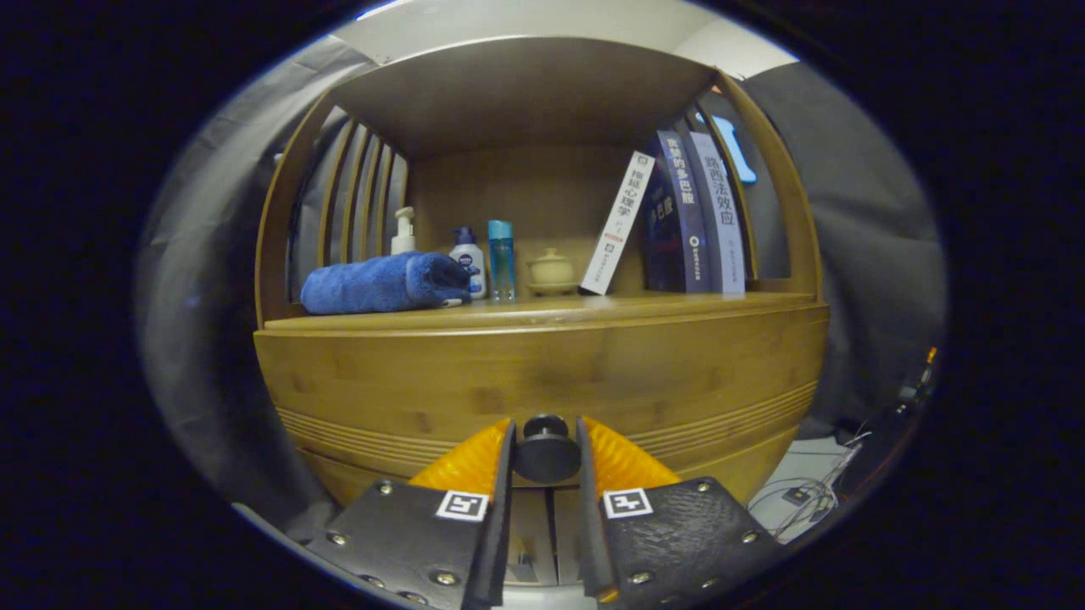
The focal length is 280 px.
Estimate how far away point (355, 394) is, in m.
0.151
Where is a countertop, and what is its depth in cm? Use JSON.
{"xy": [542, 312], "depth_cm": 16.4}
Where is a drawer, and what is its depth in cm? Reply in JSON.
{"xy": [542, 381], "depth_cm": 15.5}
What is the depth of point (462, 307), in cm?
25.2
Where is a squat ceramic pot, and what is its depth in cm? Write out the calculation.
Pixel: (552, 271)
Edge pixels: (529, 271), (573, 271)
Span in the image = 573 - 529 = 44 px
True span ≈ 6.6 cm
Depth = focal length × true span / span in the image = 280 × 6.6 / 44 = 42.0 cm
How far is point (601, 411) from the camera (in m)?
0.157
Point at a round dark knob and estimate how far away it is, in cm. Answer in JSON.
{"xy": [547, 451], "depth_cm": 11.5}
